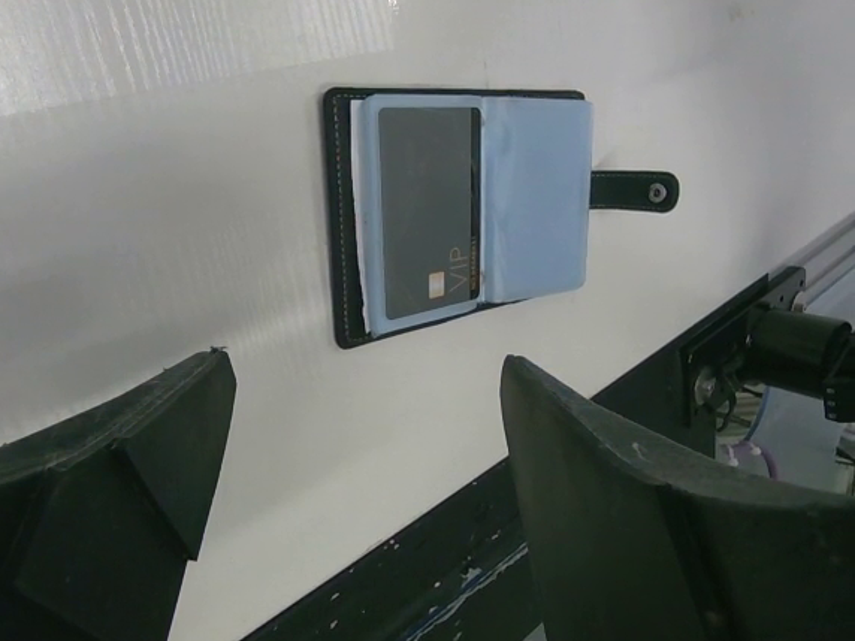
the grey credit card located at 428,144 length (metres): 0.085
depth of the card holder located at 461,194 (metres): 0.257
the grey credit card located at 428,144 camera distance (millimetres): 242
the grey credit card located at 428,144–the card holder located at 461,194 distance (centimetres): 2.8
